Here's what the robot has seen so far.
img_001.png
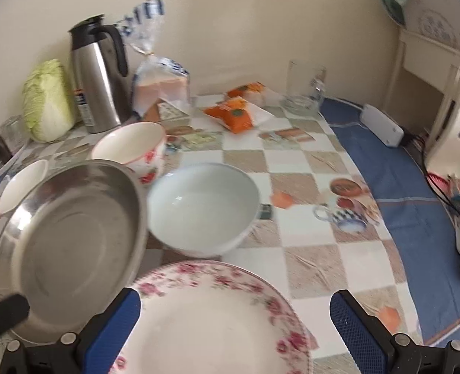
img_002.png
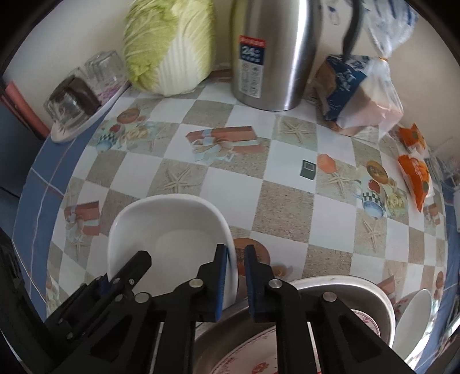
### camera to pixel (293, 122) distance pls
0.237 m

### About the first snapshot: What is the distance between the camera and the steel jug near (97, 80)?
0.397 m

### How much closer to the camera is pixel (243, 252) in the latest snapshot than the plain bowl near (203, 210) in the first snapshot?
0.077 m

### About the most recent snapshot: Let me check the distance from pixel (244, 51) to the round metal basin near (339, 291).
0.277 m

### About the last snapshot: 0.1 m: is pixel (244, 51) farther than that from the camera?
Yes

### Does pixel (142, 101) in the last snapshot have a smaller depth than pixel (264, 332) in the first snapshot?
No

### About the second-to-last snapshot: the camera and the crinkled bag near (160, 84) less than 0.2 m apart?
No

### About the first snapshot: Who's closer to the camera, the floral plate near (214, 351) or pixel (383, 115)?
The floral plate near (214, 351)

